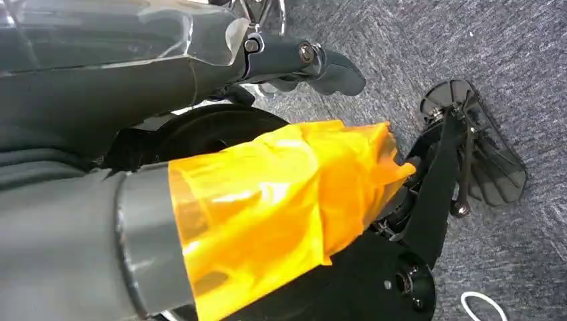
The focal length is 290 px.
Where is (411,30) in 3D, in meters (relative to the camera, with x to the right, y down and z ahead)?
(0.243, -0.271, 0.575)

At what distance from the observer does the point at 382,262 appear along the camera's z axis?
0.247 metres

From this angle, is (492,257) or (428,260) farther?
(492,257)

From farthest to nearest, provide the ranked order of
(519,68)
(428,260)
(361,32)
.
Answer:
1. (361,32)
2. (519,68)
3. (428,260)

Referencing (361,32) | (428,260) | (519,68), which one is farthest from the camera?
(361,32)

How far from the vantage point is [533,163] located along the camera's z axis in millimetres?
482

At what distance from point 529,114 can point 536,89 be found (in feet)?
0.126

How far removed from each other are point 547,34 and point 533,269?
1.306ft

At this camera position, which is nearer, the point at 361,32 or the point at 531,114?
the point at 531,114

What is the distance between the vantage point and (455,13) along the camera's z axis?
0.512m

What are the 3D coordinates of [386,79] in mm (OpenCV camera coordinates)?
(214, -191, 644)

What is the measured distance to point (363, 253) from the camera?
0.239 meters

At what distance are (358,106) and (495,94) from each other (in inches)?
11.48

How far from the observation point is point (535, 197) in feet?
1.613

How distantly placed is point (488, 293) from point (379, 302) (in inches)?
19.86

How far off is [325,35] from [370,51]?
0.145 metres

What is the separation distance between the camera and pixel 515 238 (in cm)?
52.6

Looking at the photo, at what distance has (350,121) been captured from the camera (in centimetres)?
75.2

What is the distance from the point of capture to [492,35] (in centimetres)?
48.0

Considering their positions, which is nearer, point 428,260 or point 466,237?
point 428,260

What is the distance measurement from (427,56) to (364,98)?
170 mm

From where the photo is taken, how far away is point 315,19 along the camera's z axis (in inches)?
29.64

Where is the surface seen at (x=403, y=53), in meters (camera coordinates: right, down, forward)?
(0.236, -0.234, 0.599)
